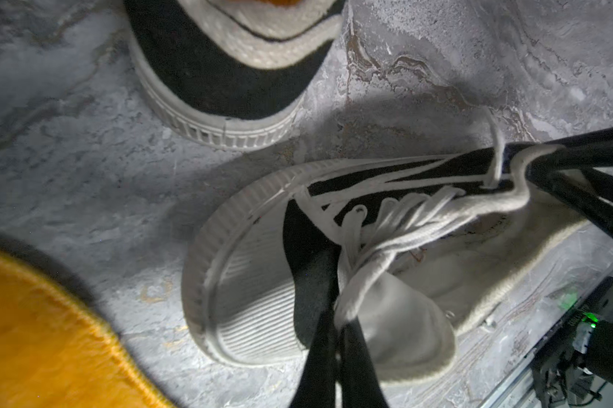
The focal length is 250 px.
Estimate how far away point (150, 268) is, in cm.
12.7
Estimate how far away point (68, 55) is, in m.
0.108
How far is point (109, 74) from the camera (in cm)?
11.5
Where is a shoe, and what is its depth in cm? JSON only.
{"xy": [227, 58], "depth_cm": 7.2}
